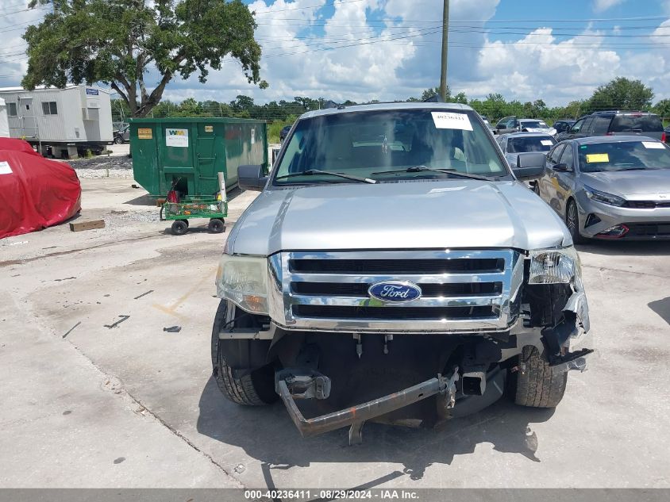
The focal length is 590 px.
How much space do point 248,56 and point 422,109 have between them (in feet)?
73.4

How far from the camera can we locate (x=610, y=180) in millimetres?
8427

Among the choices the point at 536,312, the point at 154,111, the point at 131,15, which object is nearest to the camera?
the point at 536,312

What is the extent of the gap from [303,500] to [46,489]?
1.43 meters

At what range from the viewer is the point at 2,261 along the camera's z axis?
29.8ft

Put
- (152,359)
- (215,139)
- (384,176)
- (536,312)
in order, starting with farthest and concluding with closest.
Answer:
1. (215,139)
2. (152,359)
3. (384,176)
4. (536,312)

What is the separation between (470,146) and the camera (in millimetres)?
4413

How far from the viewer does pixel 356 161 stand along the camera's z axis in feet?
14.4

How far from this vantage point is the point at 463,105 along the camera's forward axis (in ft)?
16.7

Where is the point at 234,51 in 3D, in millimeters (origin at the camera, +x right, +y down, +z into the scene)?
(-4199, -8363, 24705)

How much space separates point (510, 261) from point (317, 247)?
0.97 m

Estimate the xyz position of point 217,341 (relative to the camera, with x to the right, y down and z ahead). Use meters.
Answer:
(-0.74, 0.57, 3.70)

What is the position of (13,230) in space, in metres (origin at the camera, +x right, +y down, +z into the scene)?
(-5.93, -0.38, 10.89)

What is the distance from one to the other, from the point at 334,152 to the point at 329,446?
2.14 meters

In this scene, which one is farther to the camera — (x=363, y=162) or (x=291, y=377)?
(x=363, y=162)

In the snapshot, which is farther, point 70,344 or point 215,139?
point 215,139

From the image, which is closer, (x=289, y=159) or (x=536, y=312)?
(x=536, y=312)

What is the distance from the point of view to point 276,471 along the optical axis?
3.34 meters

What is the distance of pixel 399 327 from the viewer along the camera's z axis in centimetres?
296

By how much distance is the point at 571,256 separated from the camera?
3.11 metres

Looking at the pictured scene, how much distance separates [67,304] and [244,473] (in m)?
4.27

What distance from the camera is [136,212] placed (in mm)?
13518

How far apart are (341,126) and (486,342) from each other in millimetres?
2249
